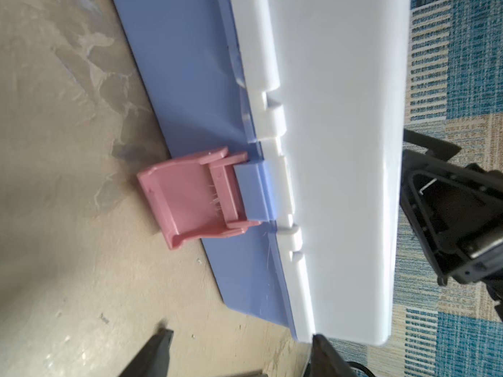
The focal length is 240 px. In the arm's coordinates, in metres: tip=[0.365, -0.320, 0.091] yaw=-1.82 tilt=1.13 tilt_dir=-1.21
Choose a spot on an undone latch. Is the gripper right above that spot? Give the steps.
Undone latch: at (197, 198)
Spot straight below the gripper: (117, 316)
Gap right in the image ≈ 0.018 m
Gap up in the image ≈ 0.058 m
Image right, in the arm's axes = (cos(yaw), sin(yaw)) = (cos(-1.82), sin(-1.82)) = (-0.247, -0.969)
Image up, in the arm's axes = (-sin(yaw), cos(yaw)) = (0.969, -0.247)
Move = gap right × image right + gap up × image up = 0.018 × (-0.247, -0.969) + 0.058 × (0.969, -0.247) = (0.052, -0.032) m
Target = tip + move = (0.365, -0.320) + (0.052, -0.032) = (0.417, -0.352) m
Length of the move = √(0.052² + (-0.032)²) = 0.061 m
Lined up (within 0.02 m)? 0.061 ≥ 0.02, so no
